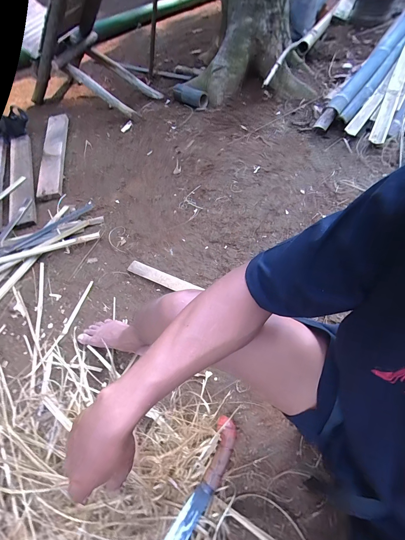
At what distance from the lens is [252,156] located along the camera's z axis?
120.1 centimetres

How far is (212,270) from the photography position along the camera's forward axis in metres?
0.881

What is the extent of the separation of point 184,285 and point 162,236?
25.8 cm

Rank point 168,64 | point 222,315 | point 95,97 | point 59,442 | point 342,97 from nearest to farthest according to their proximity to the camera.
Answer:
point 222,315, point 59,442, point 342,97, point 95,97, point 168,64

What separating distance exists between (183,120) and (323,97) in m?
0.741

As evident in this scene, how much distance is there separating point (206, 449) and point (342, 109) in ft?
4.428

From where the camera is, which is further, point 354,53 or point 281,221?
point 354,53

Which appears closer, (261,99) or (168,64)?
(261,99)

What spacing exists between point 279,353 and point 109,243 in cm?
81.7

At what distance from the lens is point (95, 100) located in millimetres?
1700

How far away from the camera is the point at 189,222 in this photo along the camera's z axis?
102.9 centimetres

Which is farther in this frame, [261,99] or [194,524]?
[261,99]

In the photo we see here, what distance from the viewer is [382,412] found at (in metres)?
0.321

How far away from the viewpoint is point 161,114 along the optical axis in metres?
1.564

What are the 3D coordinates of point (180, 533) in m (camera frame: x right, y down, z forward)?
(-0.042, 0.512, 0.500)

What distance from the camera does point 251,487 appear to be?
55.5 cm

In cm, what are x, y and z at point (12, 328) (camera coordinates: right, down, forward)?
(-61.3, 18.9, 83.3)

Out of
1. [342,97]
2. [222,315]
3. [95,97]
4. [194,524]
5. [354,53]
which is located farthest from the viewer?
[95,97]

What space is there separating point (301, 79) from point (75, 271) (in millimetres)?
1511

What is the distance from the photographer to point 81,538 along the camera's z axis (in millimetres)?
496

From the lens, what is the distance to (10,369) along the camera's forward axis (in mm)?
752

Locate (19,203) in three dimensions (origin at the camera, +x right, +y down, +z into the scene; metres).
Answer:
(-0.802, -0.291, 1.127)

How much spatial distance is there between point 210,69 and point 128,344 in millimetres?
1820
